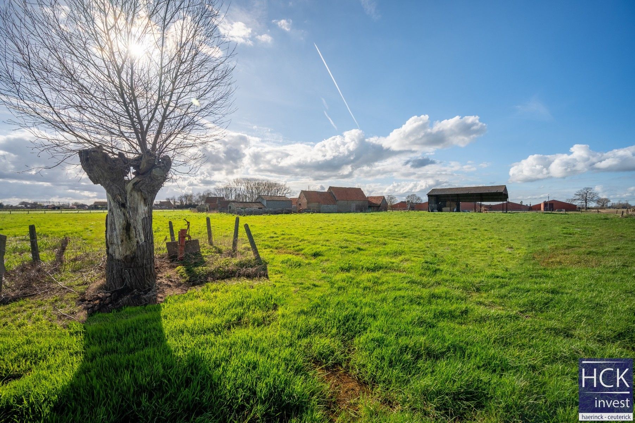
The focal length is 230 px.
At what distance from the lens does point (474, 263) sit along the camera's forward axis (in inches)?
332

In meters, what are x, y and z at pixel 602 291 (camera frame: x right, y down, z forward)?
(6.90, 1.94, 5.67)

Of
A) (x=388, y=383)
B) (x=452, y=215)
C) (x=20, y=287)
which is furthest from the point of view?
(x=452, y=215)

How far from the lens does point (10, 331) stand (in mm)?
3629

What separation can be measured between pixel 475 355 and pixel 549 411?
859 millimetres

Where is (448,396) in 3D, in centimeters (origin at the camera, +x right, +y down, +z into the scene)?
(143, 201, 255)

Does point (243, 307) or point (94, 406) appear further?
point (243, 307)

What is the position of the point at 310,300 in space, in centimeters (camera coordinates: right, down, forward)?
(-16, 192, 502)

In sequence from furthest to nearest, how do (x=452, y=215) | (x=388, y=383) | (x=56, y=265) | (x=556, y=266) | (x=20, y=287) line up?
(x=452, y=215), (x=556, y=266), (x=56, y=265), (x=20, y=287), (x=388, y=383)

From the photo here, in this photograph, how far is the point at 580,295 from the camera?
5.41m

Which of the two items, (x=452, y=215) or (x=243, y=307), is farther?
(x=452, y=215)

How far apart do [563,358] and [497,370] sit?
4.01 ft

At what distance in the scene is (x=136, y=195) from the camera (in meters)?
5.39

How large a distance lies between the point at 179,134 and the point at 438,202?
1833 inches

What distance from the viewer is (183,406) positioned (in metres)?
2.18

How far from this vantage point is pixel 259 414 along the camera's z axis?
2.20 meters

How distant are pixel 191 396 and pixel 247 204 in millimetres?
51378

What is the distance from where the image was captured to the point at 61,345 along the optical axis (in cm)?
314

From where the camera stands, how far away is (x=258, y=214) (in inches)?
1852

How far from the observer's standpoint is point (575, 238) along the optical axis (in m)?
12.5

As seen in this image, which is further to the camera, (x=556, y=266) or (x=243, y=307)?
(x=556, y=266)

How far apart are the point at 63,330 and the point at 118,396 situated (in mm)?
2436

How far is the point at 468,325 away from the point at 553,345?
1.07 meters
